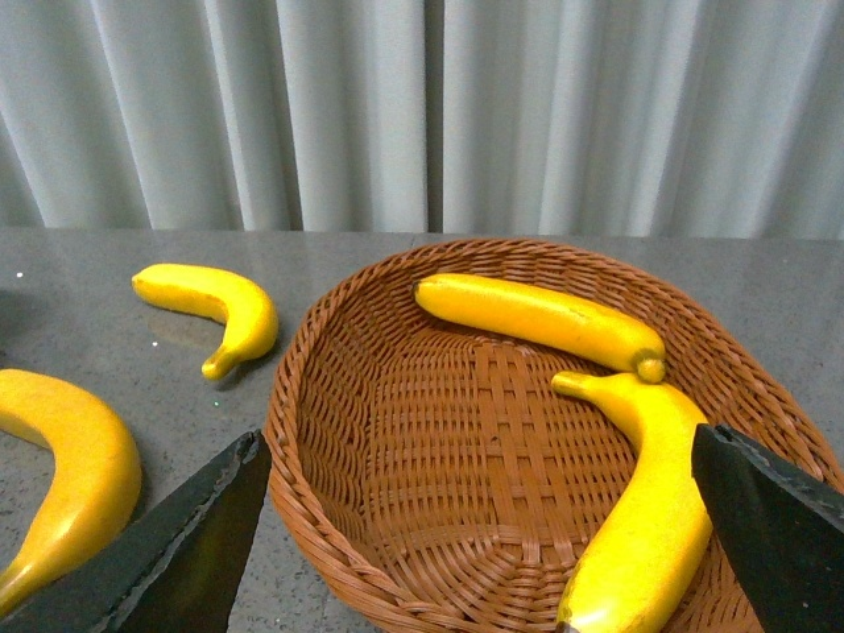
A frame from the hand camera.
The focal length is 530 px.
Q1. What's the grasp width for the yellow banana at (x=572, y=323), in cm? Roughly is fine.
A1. 4 centimetres or so.

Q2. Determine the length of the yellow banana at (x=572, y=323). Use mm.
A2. around 176 millimetres

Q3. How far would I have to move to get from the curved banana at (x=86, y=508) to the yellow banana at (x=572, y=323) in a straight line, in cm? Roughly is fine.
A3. That's roughly 29 centimetres.

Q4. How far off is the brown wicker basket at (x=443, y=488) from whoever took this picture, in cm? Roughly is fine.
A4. The brown wicker basket at (x=443, y=488) sits about 28 centimetres away.

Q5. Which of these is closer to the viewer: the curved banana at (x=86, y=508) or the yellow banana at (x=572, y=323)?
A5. The curved banana is nearer.

